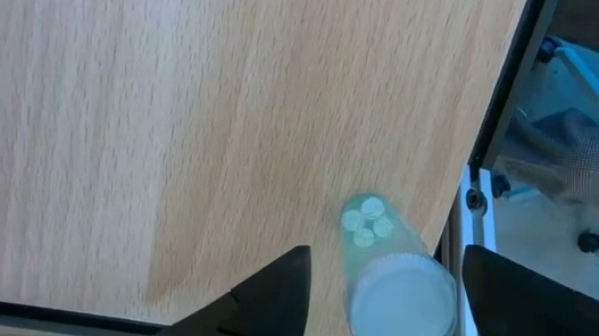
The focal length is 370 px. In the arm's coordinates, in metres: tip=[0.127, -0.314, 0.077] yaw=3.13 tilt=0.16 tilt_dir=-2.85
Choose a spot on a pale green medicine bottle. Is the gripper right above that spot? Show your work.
Pale green medicine bottle: at (385, 281)
Going straight down, the gripper lands at: (385, 263)
Error right in the image: about -0.005 m
Error up in the image: about 0.004 m
Image right, in the arm's axes = (cos(yaw), sin(yaw)) = (cos(3.13), sin(3.13)) = (-1.000, 0.012)
Image up, in the arm's axes = (-sin(yaw), cos(yaw)) = (-0.012, -1.000)
Move = error right * image right + error up * image up = -0.005 * (-1.000, 0.012) + 0.004 * (-0.012, -1.000) = (0.005, -0.004) m
Target = tip + move = (0.127, -0.314) + (0.005, -0.004) = (0.132, -0.318) m
Length of the move = sqrt(0.005^2 + (-0.004)^2) = 0.006 m
Lined up (within 0.02 m)? 0.006 < 0.02, so yes
